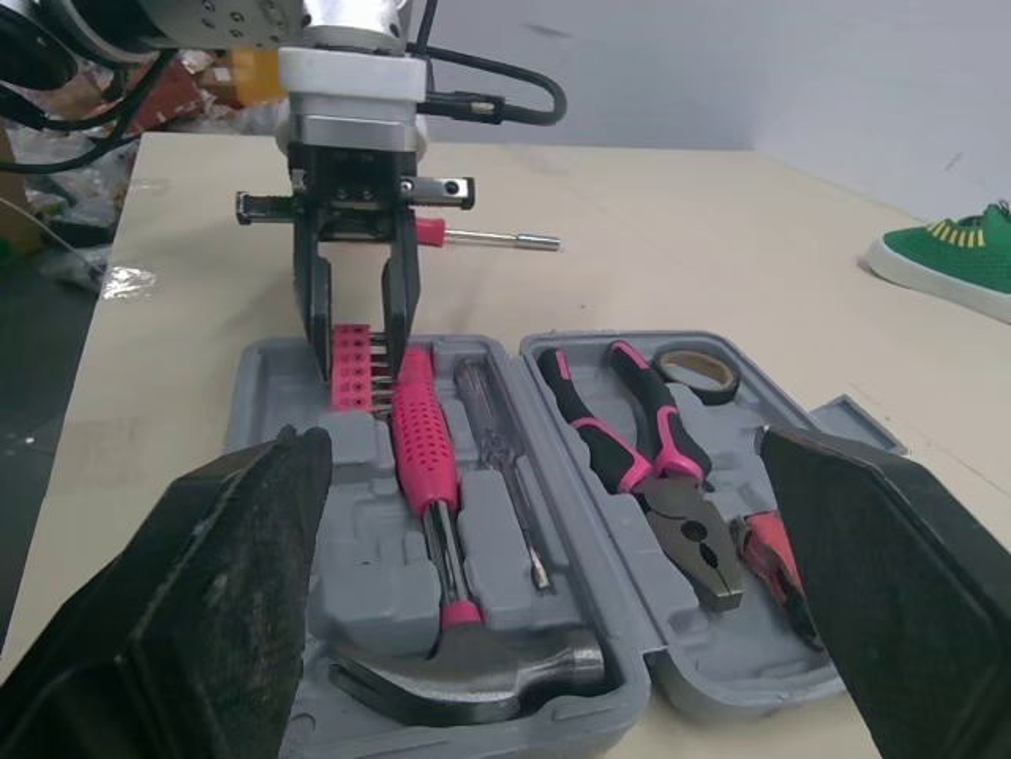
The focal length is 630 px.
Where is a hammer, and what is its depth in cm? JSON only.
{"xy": [482, 675], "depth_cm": 16.9}
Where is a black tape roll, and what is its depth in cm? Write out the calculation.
Location: (683, 367)
Edges: (658, 354), (736, 393)
Span in the image = √((736 − 658)² + (393 − 354)²) = 87 px
True span ≈ 4.4 cm
Distance = focal length × true span / span in the image = 630 × 4.4 / 87 = 31.9 cm
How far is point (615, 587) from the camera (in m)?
0.20
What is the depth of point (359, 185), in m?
0.25
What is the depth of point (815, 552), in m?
0.08
